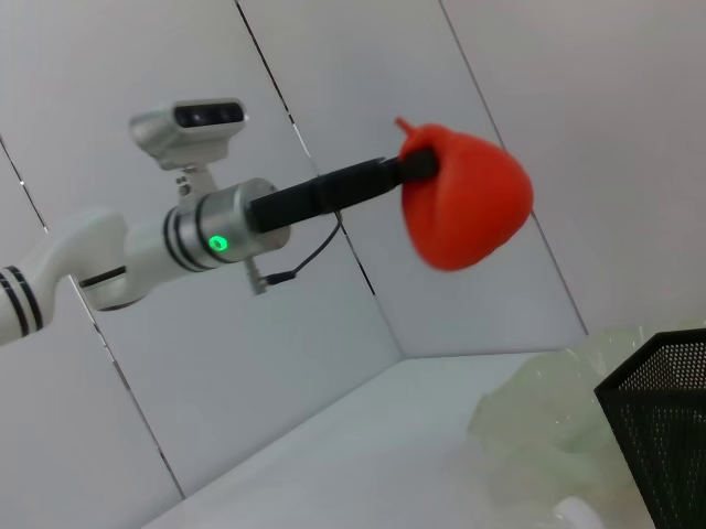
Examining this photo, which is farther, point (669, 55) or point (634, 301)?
point (634, 301)

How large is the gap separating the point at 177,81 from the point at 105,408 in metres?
0.487

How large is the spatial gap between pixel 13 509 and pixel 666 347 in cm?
80.9

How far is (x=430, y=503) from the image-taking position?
1.942ft

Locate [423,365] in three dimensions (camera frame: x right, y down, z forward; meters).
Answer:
(0.098, 0.155, 1.038)

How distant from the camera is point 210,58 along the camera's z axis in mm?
1035

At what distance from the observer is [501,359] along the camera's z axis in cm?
89.4

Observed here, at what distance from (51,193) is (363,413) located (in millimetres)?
524

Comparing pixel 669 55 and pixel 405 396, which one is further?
pixel 405 396

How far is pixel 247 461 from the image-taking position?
97.0 centimetres

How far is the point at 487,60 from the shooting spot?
28.18 inches

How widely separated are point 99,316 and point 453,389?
0.491 m

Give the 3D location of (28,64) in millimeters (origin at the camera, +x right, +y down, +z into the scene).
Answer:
(-453, -276, 920)

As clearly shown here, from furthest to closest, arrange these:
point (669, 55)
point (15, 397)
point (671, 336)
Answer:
1. point (15, 397)
2. point (669, 55)
3. point (671, 336)

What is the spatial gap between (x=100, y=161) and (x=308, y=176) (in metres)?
0.313

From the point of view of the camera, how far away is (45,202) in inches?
35.99

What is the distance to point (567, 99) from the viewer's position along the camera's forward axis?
0.659 meters

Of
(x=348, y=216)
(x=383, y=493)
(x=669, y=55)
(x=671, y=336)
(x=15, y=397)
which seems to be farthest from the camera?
(x=348, y=216)

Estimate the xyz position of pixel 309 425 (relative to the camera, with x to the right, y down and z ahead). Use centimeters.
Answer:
(-7.6, 23.9, 100.0)

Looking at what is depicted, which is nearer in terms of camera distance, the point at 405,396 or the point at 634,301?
the point at 634,301

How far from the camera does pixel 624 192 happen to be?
0.653 metres

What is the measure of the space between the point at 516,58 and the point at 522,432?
372mm

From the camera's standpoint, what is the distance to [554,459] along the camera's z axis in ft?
1.584
